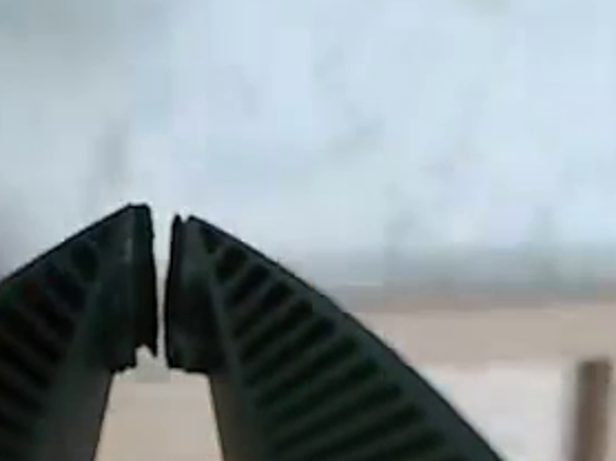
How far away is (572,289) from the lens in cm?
16.6

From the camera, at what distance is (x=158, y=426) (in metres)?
0.17

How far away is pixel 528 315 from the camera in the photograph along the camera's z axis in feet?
0.54

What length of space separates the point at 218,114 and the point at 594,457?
0.271 feet

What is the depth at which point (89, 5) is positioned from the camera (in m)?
0.15

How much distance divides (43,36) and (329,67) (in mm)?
46

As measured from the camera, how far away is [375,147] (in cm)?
16.2

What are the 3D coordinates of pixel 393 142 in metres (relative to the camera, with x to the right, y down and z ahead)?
(0.014, -0.014, 0.162)

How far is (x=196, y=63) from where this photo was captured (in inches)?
6.17

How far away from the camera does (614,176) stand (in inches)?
6.49

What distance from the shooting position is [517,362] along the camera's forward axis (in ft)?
0.53

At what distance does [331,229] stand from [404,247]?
0.01 metres

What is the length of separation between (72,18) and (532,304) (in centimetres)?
8.7

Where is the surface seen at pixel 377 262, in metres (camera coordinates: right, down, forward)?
(0.011, 0.005, 0.165)
